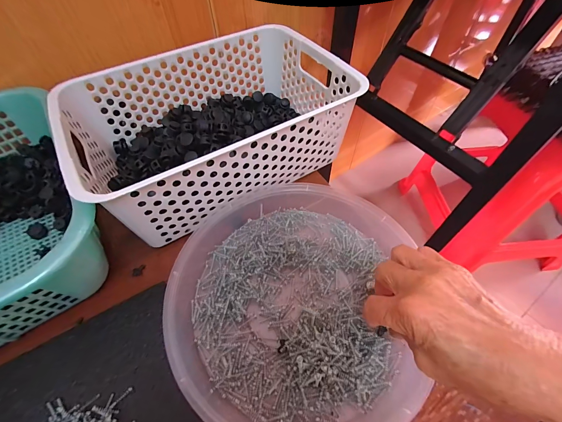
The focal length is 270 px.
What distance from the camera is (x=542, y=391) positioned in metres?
0.143

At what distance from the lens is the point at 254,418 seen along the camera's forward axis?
0.695ft

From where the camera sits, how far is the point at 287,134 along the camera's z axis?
0.279 meters

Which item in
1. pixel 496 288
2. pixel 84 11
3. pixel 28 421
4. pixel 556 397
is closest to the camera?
pixel 556 397

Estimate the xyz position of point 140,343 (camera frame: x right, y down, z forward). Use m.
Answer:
(-0.129, 0.121, 0.251)

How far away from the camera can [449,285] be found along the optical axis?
0.184 metres

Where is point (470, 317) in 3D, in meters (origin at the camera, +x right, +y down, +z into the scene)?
(0.117, 0.066, 0.170)

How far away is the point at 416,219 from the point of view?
0.962 metres

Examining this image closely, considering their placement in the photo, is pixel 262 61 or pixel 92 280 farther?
pixel 262 61

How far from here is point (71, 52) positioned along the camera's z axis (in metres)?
0.372

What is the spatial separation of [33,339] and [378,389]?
320 millimetres

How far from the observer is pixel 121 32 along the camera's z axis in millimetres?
378

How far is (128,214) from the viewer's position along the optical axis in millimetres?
251

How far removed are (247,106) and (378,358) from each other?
1.220 ft

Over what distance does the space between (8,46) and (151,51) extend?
6.46 inches

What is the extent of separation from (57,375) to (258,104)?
0.407 metres

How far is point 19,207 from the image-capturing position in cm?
34.2

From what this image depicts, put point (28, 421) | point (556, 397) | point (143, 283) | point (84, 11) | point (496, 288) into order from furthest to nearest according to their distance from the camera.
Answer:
1. point (496, 288)
2. point (84, 11)
3. point (143, 283)
4. point (28, 421)
5. point (556, 397)

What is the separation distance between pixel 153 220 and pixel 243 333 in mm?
138

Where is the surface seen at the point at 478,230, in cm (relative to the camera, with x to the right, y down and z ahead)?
(50.1, 4.9, 69.7)

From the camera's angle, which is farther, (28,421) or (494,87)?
(494,87)

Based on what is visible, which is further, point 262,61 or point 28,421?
point 262,61

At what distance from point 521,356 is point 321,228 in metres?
0.198
